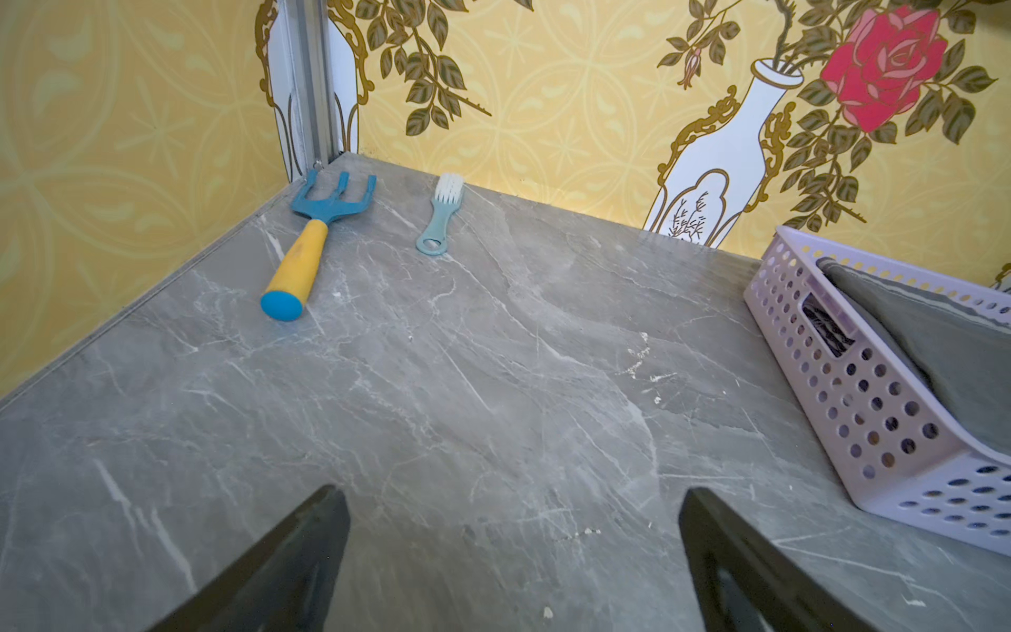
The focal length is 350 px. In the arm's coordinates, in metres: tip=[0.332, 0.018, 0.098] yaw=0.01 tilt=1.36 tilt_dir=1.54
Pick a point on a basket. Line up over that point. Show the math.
Basket: at (918, 472)
Where the gripper would land: (463, 608)
Offset right in the picture: about 0.252 m
Offset up in the picture: about 0.059 m
Picture right, in the arm's axes = (cos(yaw), sin(yaw)) = (cos(0.01), sin(0.01)) = (1.000, 0.010)
Picture up, in the arm's axes = (-sin(yaw), cos(yaw)) = (-0.010, 1.000)
Move = offset right * picture right + offset up * picture up = 0.252 * (1.000, 0.010) + 0.059 * (-0.010, 1.000) = (0.251, 0.062) m
Goal = tip + move = (0.332, 0.018) + (0.251, 0.062) = (0.583, 0.080) m
Length of the move = sqrt(0.251^2 + 0.062^2) = 0.259 m
Lined up already (within 0.02 m)? 0.259 >= 0.02, so no
